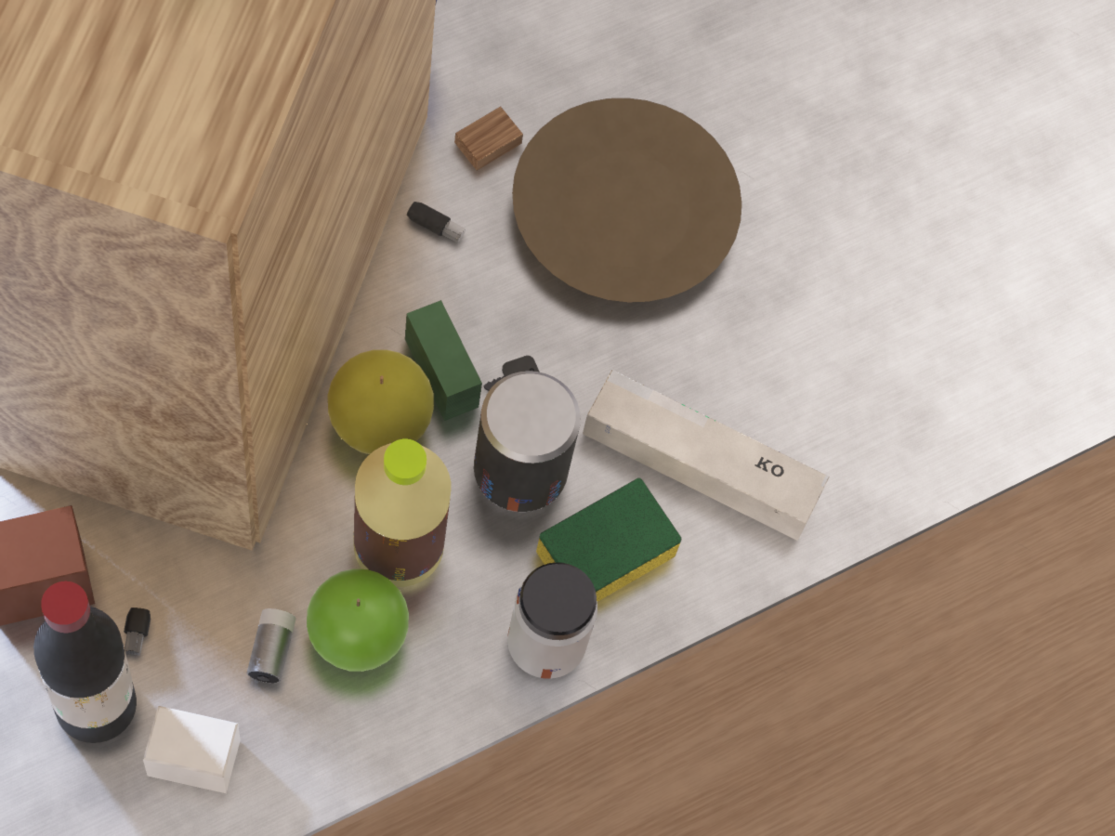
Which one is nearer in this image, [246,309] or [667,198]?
[246,309]

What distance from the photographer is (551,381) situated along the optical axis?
1.816m

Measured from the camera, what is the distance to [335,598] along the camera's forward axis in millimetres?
1781

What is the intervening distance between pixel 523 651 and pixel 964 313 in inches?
18.91

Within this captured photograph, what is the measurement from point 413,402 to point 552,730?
0.719 metres

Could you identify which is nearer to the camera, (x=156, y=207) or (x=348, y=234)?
(x=156, y=207)

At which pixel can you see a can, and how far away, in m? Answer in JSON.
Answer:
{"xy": [526, 440], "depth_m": 1.796}

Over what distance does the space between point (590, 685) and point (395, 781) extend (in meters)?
0.164

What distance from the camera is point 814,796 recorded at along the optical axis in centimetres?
247.5

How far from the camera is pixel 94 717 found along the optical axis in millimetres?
1733

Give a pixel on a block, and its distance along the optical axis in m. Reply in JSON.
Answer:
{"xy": [443, 359], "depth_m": 1.884}

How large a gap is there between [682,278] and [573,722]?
2.216 ft

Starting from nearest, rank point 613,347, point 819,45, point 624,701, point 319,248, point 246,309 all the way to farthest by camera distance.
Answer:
point 246,309, point 319,248, point 613,347, point 819,45, point 624,701

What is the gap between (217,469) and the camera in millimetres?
1725

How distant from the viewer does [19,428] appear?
5.829ft

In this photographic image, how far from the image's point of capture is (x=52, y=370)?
5.419 feet

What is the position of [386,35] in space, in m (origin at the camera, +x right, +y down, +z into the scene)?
(-0.118, -0.264, 1.685)

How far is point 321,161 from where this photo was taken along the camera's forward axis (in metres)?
1.589

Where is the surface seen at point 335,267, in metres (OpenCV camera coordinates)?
(-0.163, -0.110, 1.796)
